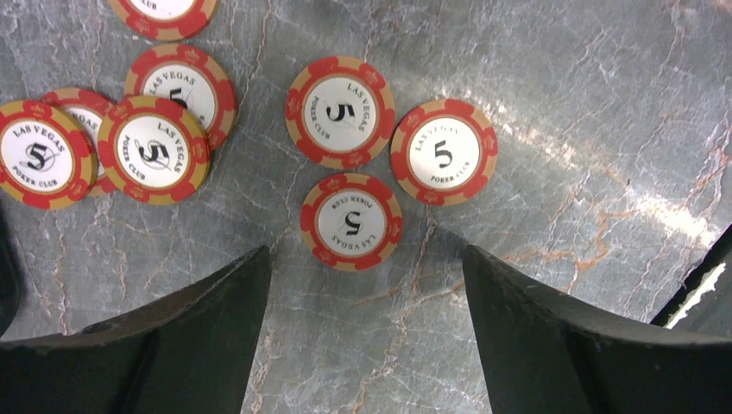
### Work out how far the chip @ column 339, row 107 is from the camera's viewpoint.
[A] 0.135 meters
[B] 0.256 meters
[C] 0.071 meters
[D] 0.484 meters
A

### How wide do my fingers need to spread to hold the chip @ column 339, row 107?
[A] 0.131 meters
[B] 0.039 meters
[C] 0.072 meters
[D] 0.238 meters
B

